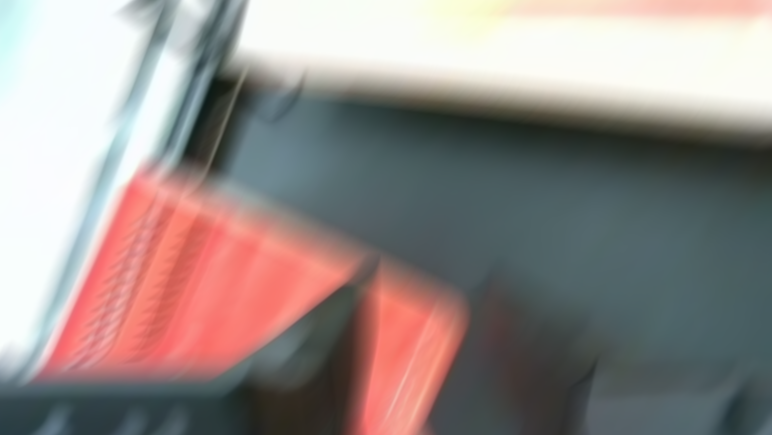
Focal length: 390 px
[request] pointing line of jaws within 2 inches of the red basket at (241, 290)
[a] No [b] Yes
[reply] a
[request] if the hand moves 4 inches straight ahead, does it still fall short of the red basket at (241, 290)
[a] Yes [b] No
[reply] b
